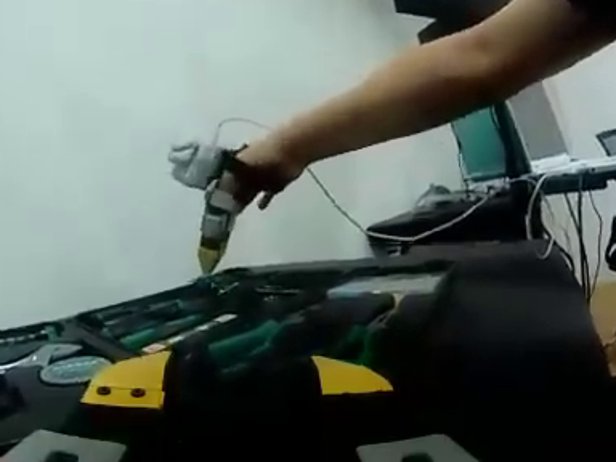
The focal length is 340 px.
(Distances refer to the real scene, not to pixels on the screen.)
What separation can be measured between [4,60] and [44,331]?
531mm

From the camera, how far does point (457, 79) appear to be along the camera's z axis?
11.97 inches

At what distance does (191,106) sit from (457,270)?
2.297 ft

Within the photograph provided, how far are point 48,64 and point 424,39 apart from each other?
133.7cm

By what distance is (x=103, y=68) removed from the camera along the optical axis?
22.32 inches

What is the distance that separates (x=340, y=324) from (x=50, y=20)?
2.552 ft

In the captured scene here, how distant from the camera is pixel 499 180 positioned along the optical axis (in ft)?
3.19

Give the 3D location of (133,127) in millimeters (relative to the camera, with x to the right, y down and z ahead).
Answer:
(-365, -220, 630)

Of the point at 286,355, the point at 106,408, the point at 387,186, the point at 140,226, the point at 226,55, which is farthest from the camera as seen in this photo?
the point at 387,186

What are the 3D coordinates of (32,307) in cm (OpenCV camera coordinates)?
(-46.5, 14.7, 43.6)

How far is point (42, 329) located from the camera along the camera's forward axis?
0.28m

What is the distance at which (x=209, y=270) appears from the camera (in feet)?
1.53

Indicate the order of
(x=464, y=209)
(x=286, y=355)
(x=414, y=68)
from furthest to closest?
(x=464, y=209), (x=414, y=68), (x=286, y=355)

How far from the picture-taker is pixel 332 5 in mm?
1459

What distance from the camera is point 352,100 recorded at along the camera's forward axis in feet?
1.19

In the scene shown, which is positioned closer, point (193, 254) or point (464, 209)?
point (193, 254)

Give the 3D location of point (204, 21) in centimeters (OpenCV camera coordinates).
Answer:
(-27.3, -60.0, 80.6)

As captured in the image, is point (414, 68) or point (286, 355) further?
point (414, 68)

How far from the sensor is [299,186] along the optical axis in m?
1.08

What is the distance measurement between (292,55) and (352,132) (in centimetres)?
90.7

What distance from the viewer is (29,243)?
1.456ft

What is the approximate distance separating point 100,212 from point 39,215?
12.6 centimetres

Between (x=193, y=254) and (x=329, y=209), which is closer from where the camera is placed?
(x=193, y=254)
